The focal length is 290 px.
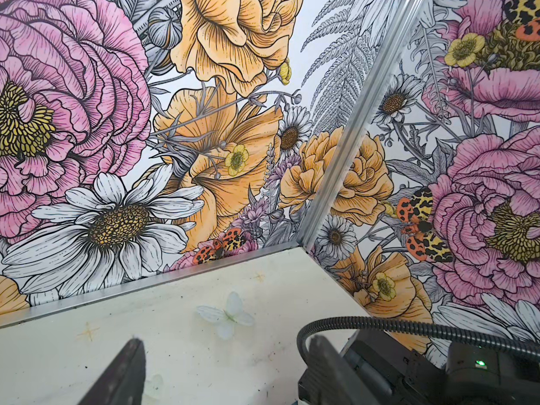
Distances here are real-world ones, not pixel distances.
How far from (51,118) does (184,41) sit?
21.2cm

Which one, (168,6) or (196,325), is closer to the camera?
(168,6)

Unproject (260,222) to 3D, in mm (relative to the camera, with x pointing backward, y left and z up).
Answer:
(-770, 32, -48)

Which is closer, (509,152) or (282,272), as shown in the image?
(509,152)

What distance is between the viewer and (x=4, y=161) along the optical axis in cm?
33.1

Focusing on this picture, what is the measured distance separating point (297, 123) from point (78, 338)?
1.863ft

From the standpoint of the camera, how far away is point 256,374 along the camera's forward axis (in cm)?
51.1

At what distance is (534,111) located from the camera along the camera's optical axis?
0.578 m

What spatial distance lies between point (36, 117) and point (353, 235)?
2.484 feet

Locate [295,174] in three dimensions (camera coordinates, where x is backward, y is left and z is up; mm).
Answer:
(-761, -59, 68)

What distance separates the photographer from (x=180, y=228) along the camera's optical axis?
0.595 meters

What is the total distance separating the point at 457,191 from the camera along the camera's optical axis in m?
0.669

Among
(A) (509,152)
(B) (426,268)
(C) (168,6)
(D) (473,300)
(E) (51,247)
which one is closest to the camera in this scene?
(C) (168,6)

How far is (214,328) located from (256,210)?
0.926 ft

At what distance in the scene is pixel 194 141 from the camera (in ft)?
1.669

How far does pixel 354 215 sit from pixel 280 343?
1.307 ft

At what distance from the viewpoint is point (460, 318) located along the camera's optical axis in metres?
0.693

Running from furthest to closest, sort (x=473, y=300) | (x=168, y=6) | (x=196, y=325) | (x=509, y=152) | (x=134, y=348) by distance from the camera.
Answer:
(x=473, y=300), (x=509, y=152), (x=196, y=325), (x=168, y=6), (x=134, y=348)

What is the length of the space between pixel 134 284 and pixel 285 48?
0.525m

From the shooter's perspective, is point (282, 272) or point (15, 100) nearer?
point (15, 100)

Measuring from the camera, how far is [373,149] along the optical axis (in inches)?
30.80

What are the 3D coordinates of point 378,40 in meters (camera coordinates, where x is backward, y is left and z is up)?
(-0.695, -0.241, 0.349)

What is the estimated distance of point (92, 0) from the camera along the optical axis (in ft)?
1.033
